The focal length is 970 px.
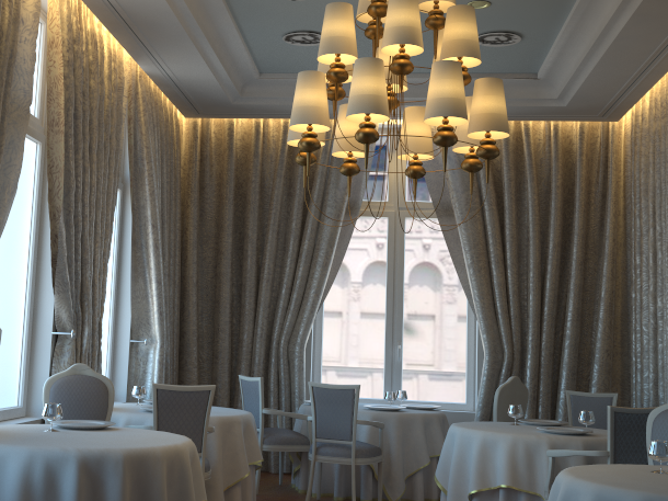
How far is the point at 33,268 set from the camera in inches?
302

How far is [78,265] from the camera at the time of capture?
25.4 ft

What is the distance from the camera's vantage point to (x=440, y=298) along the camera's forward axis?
1792 cm

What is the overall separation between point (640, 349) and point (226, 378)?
4.43 metres

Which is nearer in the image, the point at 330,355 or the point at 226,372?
the point at 226,372

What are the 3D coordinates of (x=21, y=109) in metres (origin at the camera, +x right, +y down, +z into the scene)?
(-2.17, -0.98, 6.55)

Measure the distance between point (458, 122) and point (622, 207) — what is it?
19.4 ft

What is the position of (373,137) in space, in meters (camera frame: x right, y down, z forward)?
(0.23, -0.66, 5.71)

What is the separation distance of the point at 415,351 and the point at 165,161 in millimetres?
8611

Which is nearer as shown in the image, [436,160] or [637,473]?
[637,473]

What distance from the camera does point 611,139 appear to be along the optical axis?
11.2 meters

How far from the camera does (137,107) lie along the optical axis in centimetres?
963

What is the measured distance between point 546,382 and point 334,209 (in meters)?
2.98

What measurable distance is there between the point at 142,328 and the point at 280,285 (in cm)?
180

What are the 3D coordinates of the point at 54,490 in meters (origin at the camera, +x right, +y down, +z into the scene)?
(-1.47, 1.26, 5.05)

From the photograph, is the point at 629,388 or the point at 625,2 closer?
the point at 625,2

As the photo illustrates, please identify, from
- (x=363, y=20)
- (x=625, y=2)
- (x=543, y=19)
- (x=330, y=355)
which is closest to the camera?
(x=363, y=20)

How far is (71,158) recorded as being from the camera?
753 cm

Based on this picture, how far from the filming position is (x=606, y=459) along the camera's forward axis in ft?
24.7

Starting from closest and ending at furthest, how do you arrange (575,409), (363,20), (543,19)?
(363,20), (543,19), (575,409)

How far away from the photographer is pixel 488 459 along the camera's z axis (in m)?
7.66

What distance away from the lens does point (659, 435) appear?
20.7ft

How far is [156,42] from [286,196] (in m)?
3.32
